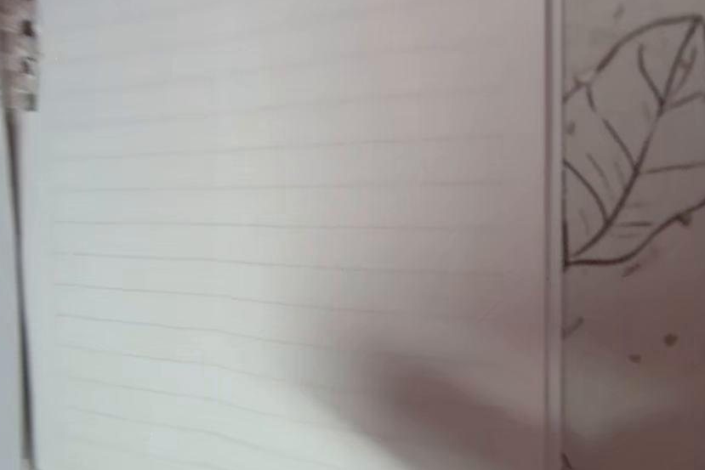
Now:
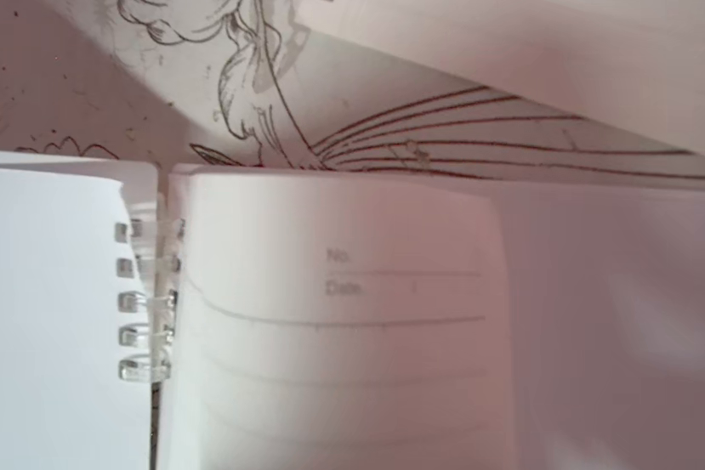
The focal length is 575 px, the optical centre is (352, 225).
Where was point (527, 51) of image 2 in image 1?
out of view
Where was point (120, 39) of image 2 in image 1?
out of view
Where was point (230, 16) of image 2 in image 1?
out of view
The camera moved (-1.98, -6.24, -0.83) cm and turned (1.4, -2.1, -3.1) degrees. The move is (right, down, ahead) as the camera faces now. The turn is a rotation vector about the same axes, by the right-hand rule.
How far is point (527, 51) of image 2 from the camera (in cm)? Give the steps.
Same point in image 1: out of view, so can't triangulate
Depth by eye: about 12.2 cm
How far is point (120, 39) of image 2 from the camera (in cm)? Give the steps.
Same point in image 1: out of view, so can't triangulate
Depth by eye: about 18.3 cm
